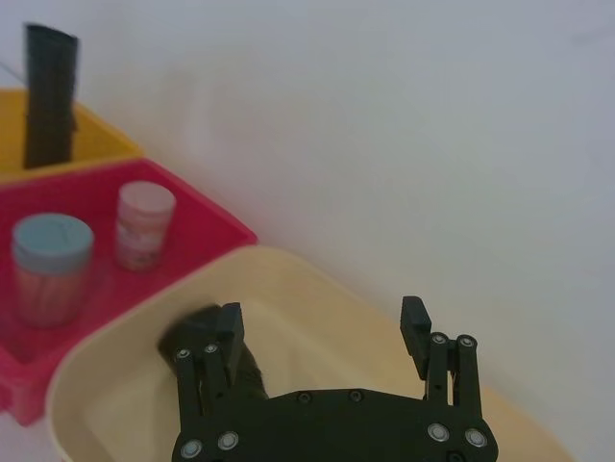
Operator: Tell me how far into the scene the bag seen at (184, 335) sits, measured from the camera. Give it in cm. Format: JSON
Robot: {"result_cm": 30.9}
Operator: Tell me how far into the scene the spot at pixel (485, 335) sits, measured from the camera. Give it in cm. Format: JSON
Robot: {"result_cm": 37.7}
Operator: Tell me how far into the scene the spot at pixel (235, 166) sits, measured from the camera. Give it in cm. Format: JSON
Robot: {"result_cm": 46.7}
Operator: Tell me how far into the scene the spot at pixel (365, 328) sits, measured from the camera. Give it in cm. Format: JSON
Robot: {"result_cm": 36.7}
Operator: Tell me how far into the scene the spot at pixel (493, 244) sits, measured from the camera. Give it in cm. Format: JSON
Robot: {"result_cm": 34.3}
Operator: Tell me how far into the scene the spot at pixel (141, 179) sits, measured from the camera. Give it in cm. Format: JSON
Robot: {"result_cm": 43.0}
